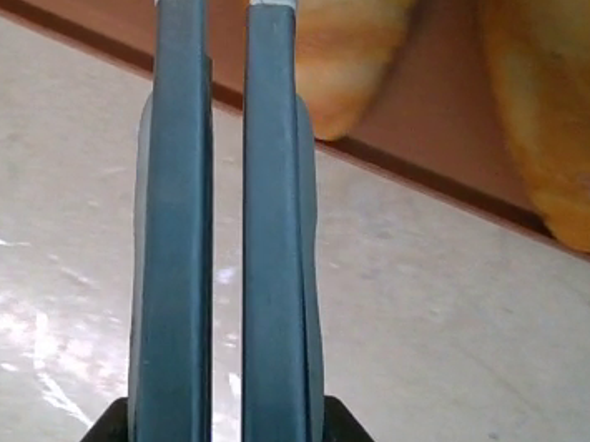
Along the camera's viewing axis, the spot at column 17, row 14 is 234 mm out.
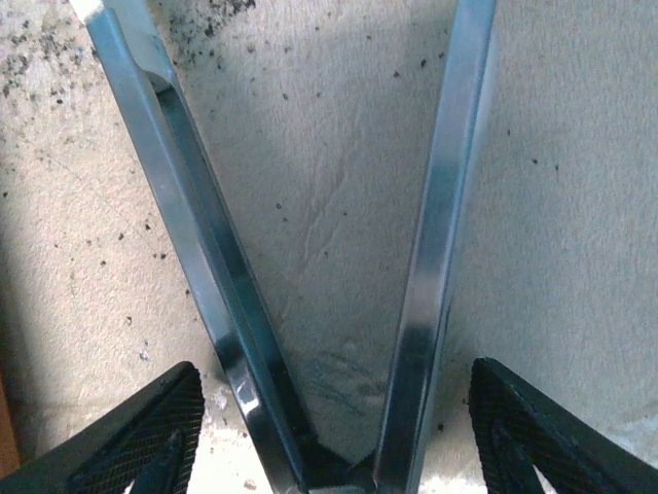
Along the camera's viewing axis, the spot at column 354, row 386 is 99 mm out.
